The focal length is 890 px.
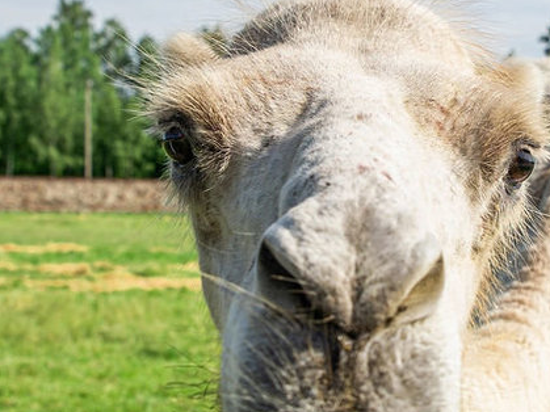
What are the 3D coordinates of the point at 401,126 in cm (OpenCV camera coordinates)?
(30, -19, 207)

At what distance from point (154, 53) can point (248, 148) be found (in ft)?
3.84

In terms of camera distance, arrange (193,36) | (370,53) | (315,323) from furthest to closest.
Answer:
1. (193,36)
2. (370,53)
3. (315,323)

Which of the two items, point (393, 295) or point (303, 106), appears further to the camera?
point (303, 106)

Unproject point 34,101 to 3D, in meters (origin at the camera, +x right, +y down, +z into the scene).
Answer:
(-18.84, -8.28, 72.13)

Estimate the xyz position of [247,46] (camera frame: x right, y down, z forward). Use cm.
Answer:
(-8, -51, 282)

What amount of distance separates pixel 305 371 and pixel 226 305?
812 mm

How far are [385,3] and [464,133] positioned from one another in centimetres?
68

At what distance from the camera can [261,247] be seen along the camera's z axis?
166cm

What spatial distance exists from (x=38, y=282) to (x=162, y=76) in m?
15.4

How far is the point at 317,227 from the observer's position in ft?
5.29

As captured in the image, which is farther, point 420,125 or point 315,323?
point 420,125

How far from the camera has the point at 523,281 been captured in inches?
133

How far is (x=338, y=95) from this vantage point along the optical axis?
7.08 feet

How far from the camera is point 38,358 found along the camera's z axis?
10.8m

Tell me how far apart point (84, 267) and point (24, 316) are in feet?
21.9

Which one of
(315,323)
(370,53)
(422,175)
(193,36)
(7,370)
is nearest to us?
(315,323)

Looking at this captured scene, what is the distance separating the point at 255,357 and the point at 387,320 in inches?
9.8

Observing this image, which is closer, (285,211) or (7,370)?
(285,211)

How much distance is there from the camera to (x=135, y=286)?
56.7 ft

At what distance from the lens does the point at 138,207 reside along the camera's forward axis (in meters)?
50.5

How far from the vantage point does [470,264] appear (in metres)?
2.44

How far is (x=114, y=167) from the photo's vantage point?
70.5 metres
